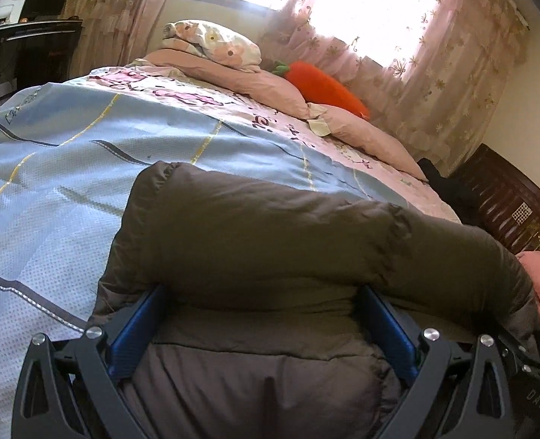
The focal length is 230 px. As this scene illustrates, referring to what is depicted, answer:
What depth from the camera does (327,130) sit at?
71.1cm

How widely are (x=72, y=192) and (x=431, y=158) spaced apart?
64.57 inches

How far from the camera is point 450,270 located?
0.323 feet

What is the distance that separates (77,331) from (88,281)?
0.100 feet

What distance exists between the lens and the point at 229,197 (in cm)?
10.3

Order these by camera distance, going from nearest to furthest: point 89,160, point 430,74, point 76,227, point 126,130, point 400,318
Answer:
1. point 400,318
2. point 76,227
3. point 89,160
4. point 126,130
5. point 430,74

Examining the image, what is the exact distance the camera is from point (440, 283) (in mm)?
100

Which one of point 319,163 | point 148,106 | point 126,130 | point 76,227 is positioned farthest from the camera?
point 319,163

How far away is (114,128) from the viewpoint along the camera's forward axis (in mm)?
209

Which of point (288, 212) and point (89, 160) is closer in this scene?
point (288, 212)

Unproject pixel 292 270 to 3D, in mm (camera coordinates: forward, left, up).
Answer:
(101, -10, -23)

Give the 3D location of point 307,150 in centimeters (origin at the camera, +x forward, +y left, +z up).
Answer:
(43.6, -7.4, 13.6)

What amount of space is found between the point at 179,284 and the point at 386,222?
10.7cm

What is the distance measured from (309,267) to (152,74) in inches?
29.49

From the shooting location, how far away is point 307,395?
0.070m

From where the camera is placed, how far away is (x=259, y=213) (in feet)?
0.334

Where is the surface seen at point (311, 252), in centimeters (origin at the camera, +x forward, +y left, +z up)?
(10.2, -1.9, -1.5)

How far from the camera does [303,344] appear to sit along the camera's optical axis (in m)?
0.093

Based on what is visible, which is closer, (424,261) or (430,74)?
(424,261)

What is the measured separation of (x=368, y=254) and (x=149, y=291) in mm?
108

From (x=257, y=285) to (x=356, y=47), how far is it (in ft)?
4.173

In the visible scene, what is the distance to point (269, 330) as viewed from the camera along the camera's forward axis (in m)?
0.099

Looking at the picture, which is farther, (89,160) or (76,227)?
(89,160)
